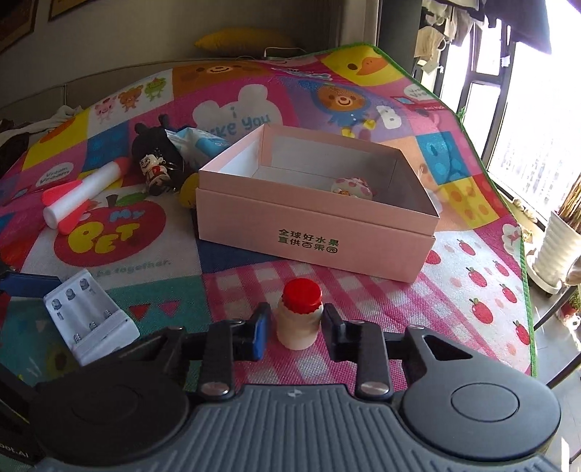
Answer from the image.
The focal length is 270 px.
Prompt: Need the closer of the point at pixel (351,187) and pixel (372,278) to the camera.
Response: Pixel (372,278) is nearer.

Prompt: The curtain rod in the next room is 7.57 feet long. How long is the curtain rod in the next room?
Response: 7.57 feet

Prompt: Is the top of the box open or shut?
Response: Open

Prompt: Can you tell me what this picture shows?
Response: A black gripper is in front of a small white bottle with a red top, with an open pink box and various small items behind it on a bright patterned cloth.

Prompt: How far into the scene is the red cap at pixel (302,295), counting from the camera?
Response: 12.7 centimetres from the camera.

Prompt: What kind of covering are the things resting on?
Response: A colorful patterned cloth

